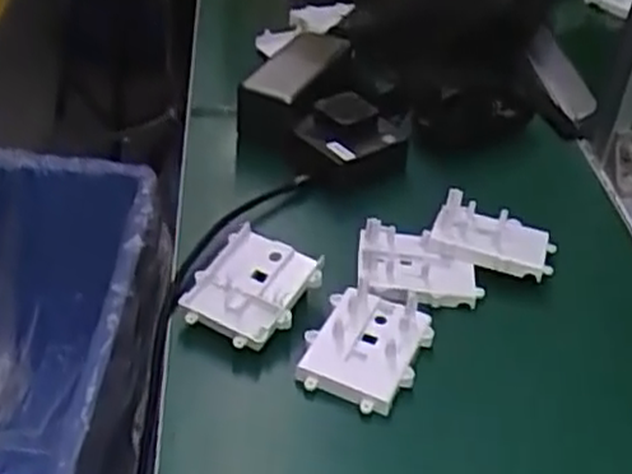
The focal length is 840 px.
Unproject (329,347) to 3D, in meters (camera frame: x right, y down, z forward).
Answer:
(0.008, 0.067, 0.508)

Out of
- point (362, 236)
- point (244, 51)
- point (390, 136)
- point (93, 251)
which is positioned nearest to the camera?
point (362, 236)

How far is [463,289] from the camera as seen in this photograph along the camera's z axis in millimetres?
565

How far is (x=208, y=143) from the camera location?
710 millimetres

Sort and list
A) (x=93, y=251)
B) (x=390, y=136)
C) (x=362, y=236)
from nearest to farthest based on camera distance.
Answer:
(x=362, y=236) < (x=390, y=136) < (x=93, y=251)

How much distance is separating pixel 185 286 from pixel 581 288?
0.882 ft

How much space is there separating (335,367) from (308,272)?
70 mm

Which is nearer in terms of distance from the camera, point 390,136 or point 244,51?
point 390,136

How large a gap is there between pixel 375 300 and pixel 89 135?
130.3cm

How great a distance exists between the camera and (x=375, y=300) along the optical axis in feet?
1.80

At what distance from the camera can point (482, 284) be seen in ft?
1.87

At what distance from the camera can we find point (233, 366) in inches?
20.36

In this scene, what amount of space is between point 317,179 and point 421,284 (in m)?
0.14

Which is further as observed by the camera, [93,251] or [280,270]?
[93,251]

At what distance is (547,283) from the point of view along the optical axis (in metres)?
0.58

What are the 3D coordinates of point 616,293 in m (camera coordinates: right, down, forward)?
(0.204, 0.039, 0.574)

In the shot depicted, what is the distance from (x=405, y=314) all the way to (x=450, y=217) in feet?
0.32

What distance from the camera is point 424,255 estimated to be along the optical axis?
58.3 centimetres

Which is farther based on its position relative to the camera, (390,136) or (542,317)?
(390,136)

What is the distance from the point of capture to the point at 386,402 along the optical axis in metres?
0.49

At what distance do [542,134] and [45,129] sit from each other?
118.3cm

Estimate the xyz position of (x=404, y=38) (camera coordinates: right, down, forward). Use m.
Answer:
(0.095, -0.213, 0.903)

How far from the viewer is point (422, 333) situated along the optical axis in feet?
1.74
